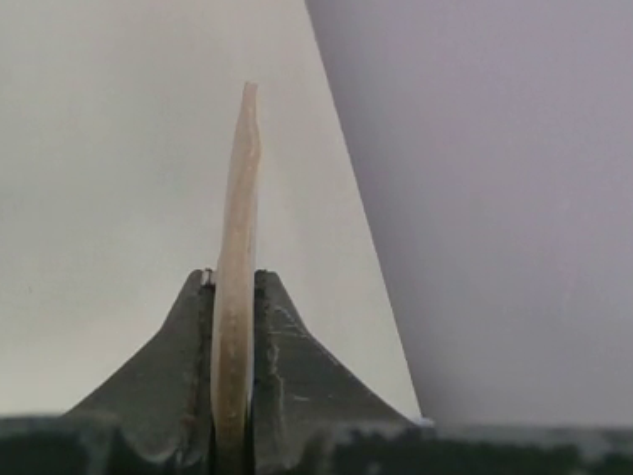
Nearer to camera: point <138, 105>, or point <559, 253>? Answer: Point <138, 105>.
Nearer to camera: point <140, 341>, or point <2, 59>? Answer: Point <2, 59>.
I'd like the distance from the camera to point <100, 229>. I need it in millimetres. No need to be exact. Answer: Approximately 403 mm.
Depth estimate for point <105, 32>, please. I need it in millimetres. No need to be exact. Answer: Approximately 440 mm.
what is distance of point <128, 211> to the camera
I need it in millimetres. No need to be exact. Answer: Approximately 428 mm.
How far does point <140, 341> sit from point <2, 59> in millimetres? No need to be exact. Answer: Approximately 174 mm.
